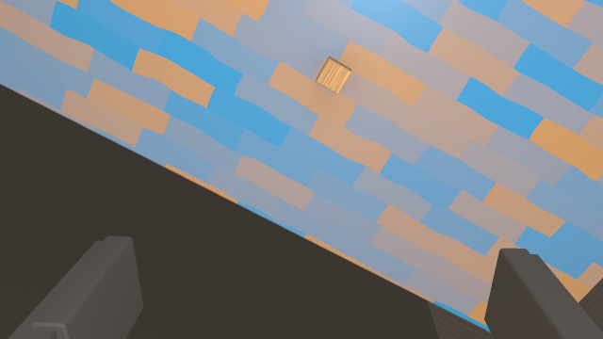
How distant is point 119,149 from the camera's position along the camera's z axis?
2.195 feet

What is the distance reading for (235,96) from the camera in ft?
1.287

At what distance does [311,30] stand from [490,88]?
0.164 m

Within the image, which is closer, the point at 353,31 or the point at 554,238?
the point at 353,31

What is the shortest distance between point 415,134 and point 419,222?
0.091 m

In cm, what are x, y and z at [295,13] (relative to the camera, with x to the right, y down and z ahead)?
(-0.5, -13.3, 36.3)

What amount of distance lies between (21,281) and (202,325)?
174 millimetres

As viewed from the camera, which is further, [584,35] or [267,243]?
[267,243]

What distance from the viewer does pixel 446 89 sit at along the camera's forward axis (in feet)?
1.234

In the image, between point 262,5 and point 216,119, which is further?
point 216,119

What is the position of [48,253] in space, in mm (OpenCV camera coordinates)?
(-255, 85, 431)

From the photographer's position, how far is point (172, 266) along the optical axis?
50.2cm

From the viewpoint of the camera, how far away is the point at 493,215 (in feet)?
1.357

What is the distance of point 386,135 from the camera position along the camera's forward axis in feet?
1.293

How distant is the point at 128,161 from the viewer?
2.139 feet

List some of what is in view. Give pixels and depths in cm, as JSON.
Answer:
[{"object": "block", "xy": [334, 75], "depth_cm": 35.7}]

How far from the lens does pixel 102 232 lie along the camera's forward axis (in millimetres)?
494

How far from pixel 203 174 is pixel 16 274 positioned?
191 mm
